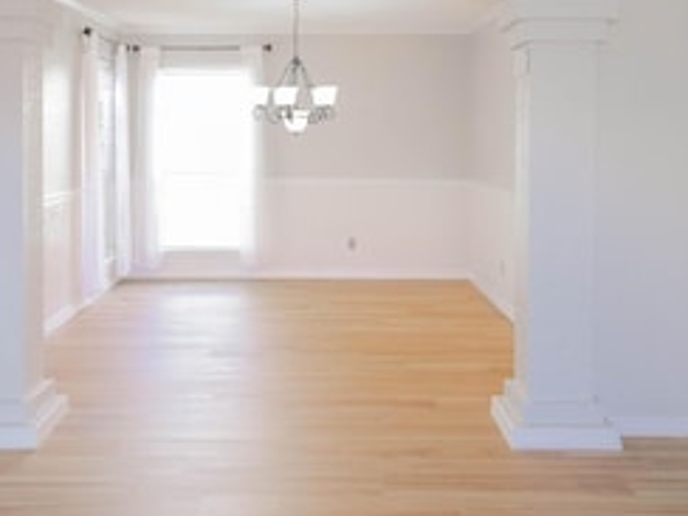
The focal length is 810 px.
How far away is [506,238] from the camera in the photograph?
6.79 meters

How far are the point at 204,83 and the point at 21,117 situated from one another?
4.54 meters

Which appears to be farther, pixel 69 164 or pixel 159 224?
pixel 159 224

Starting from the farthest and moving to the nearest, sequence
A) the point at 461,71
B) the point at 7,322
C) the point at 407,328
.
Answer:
the point at 461,71
the point at 407,328
the point at 7,322

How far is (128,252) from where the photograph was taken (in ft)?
26.3

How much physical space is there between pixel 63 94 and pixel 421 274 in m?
3.92

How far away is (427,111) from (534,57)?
176 inches

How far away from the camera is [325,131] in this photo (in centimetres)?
814

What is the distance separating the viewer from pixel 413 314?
6.58 metres

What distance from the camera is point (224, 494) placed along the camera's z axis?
3.33 m

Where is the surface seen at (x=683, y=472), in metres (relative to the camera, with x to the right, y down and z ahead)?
(1.42, 0.88, 3.62)

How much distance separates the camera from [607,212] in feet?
12.5

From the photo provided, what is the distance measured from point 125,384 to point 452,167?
4546 millimetres

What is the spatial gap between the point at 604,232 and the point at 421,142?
447cm

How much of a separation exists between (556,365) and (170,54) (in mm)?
5444

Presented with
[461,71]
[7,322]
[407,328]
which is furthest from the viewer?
[461,71]

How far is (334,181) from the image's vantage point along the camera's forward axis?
8.20 meters

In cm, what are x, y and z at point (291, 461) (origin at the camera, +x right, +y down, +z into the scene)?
(-24, 86, 367)

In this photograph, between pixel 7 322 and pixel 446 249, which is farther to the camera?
pixel 446 249

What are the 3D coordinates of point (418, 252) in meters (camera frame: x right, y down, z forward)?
(0.74, -0.10, 8.29)

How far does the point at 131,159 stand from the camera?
26.1 ft

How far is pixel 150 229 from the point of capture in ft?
26.4

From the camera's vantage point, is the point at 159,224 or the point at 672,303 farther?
the point at 159,224
